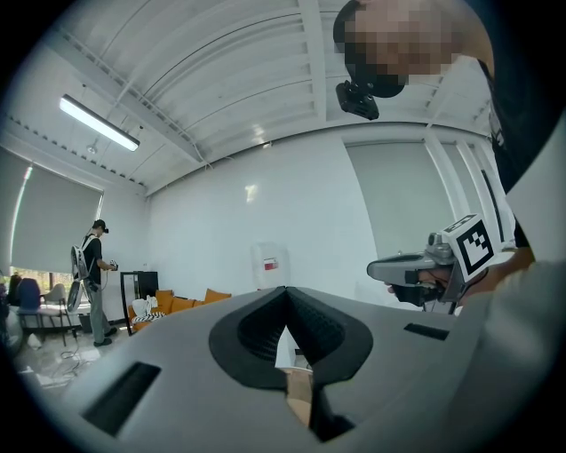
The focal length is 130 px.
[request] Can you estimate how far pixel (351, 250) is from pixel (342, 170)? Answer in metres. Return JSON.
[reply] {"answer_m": 0.94}
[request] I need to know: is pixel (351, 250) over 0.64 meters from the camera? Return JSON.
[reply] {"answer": true}
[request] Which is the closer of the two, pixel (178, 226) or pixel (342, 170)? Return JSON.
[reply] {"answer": "pixel (342, 170)"}
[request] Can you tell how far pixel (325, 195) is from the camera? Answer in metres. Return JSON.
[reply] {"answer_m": 1.47}
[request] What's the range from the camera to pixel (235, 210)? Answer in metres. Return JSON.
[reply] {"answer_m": 1.71}
